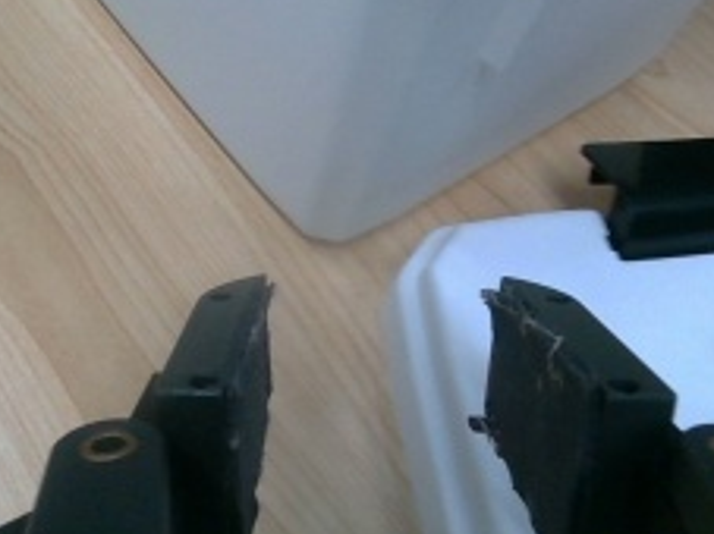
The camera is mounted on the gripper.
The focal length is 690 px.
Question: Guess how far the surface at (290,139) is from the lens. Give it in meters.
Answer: ~0.166 m

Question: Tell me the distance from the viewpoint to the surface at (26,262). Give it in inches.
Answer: ~6.9 in

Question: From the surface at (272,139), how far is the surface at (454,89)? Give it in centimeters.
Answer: ~4.7 cm

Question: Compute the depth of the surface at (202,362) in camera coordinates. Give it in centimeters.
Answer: ~8.1 cm

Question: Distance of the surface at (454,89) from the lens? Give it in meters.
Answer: ~0.159 m

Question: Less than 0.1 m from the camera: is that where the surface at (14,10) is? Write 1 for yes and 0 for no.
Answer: 0

